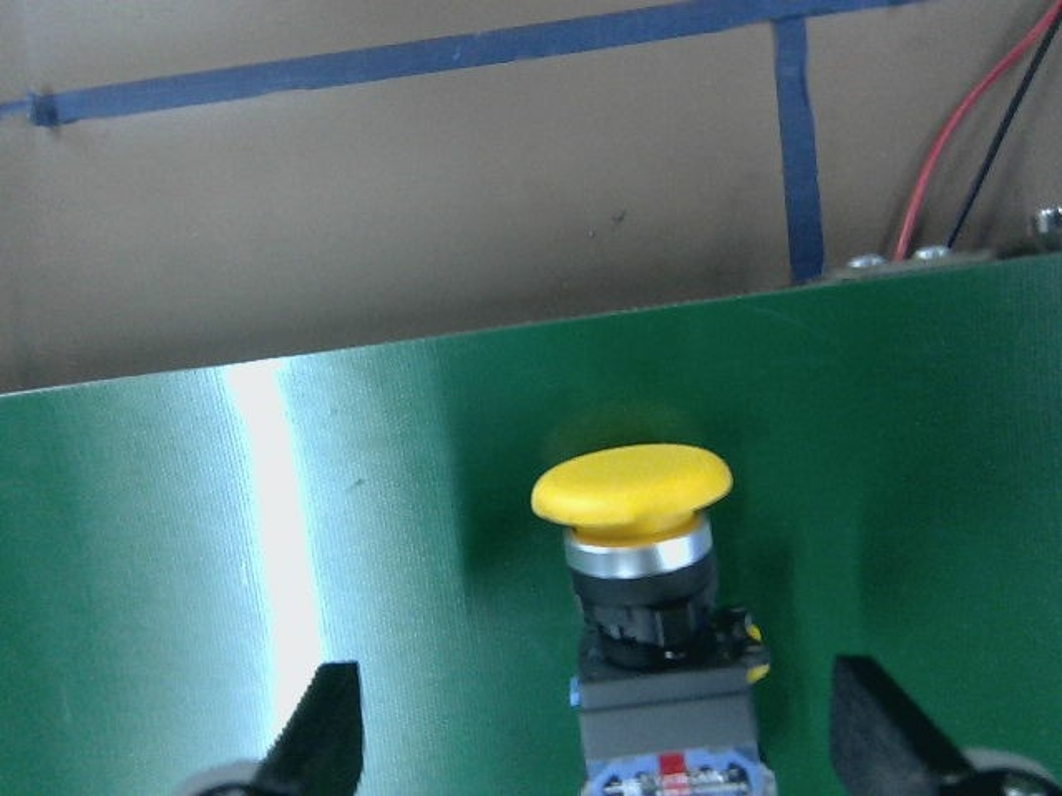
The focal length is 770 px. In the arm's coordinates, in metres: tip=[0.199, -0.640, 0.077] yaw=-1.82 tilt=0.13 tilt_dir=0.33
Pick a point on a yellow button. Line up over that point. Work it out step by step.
Yellow button: pixel (639, 493)
Where the gripper would land: (591, 675)
Offset right in the picture ≈ 0.010 m
Offset up in the picture ≈ 0.038 m
Picture right, in the arm's axes = (cos(yaw), sin(yaw)) = (cos(-1.82), sin(-1.82)) = (-0.247, -0.969)
Picture up, in the arm's axes = (-sin(yaw), cos(yaw)) = (0.969, -0.247)
Move = offset right × picture right + offset up × picture up = 0.010 × (-0.247, -0.969) + 0.038 × (0.969, -0.247) = (0.034, -0.019) m
Target = tip + move = (0.199, -0.640) + (0.034, -0.019) = (0.233, -0.659) m
Length of the move = √(0.034² + (-0.019)²) = 0.039 m
Lined up before the move (within 0.02 m)? 0.039 ≥ 0.02, so no
